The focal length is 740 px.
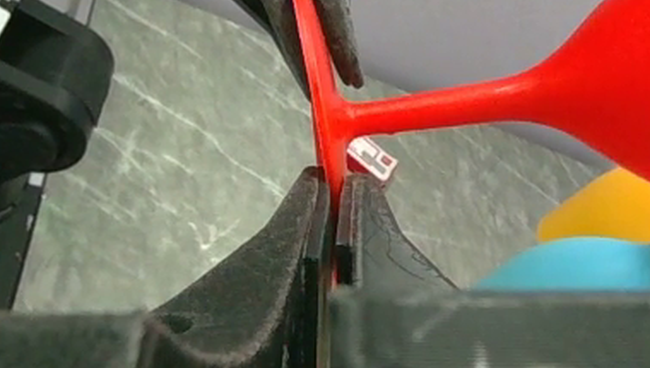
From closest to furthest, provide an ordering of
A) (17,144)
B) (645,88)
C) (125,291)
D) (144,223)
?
(645,88), (17,144), (125,291), (144,223)

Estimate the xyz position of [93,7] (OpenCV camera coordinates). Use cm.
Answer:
(-19.9, -15.2, 63.7)

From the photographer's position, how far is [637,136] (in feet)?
0.52

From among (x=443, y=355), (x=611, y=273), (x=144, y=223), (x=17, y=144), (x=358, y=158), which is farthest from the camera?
(x=358, y=158)

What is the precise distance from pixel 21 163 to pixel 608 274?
0.30m

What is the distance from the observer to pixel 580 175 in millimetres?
905

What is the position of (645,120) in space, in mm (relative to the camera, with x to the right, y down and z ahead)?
(70, -14, 156)

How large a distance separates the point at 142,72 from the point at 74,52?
22.2 cm

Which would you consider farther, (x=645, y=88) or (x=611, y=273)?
(x=611, y=273)

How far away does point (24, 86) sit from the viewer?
1.230 feet

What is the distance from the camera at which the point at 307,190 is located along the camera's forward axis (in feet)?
0.43

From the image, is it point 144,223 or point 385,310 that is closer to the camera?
point 385,310

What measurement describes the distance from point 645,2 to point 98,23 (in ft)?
1.81

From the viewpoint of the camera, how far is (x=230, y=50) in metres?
0.70

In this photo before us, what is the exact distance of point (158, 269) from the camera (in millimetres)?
532

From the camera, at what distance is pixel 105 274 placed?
51.0 centimetres

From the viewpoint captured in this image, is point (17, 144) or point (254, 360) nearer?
point (254, 360)

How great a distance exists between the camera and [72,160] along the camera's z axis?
411 millimetres

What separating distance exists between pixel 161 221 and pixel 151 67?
151 millimetres

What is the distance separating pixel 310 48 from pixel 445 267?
553 millimetres

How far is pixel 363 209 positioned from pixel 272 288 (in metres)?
0.03

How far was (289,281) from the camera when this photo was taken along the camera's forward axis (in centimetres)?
8.9

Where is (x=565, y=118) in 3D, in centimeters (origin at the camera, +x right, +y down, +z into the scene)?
(5.5, -1.5, 16.6)
